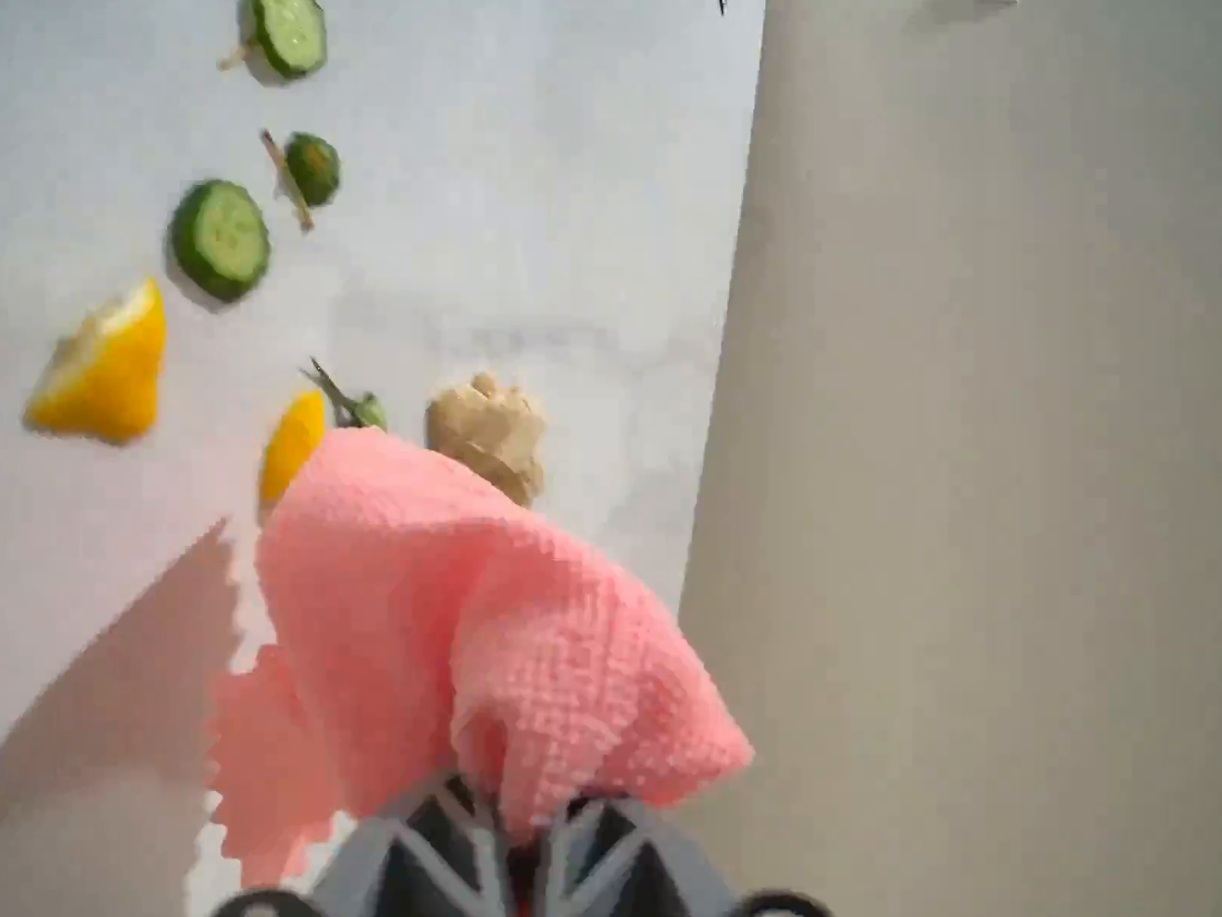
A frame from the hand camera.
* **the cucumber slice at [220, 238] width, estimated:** 2.6 centimeters.
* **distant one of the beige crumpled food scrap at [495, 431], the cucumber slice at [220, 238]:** The beige crumpled food scrap.
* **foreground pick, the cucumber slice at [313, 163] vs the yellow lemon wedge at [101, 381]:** The yellow lemon wedge.
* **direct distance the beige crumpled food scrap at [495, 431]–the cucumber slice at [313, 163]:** 12.0 centimeters.
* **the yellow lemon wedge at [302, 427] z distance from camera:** 21.1 centimeters.
